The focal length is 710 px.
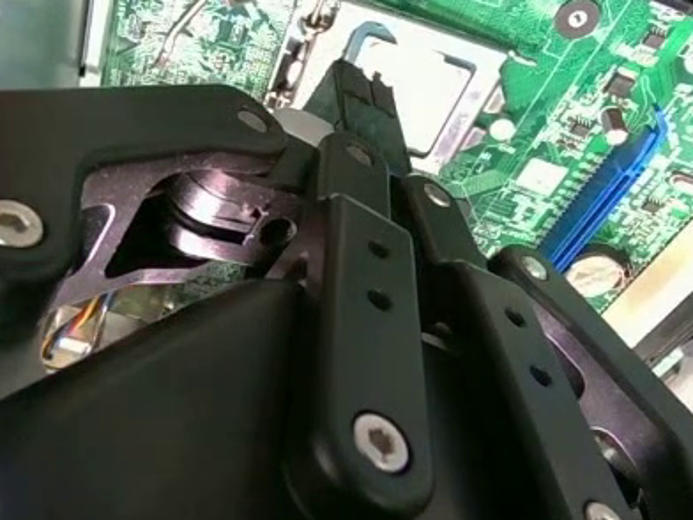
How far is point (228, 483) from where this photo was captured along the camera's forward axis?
0.217 feet

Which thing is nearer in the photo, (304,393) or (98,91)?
(304,393)

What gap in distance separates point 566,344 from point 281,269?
0.163 feet

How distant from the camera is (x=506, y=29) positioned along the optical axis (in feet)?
0.667

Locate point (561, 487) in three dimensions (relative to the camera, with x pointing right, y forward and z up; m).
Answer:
(0.023, 0.077, -0.024)

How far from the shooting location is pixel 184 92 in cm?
11.5

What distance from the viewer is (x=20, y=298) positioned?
7.1cm

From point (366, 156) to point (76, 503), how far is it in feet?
0.296

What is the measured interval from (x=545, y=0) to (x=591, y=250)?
0.315 ft

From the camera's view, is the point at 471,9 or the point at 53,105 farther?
the point at 471,9

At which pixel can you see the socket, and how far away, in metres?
[412,89], 0.210 metres

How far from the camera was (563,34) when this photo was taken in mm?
204

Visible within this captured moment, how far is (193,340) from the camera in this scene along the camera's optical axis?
78 millimetres

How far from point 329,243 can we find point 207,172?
0.094 ft

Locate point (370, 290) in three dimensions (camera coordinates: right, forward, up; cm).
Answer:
(0.3, 9.2, -0.4)

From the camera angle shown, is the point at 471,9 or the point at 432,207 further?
the point at 471,9

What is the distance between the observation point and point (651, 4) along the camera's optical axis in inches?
7.79

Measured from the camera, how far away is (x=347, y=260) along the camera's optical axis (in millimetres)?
94
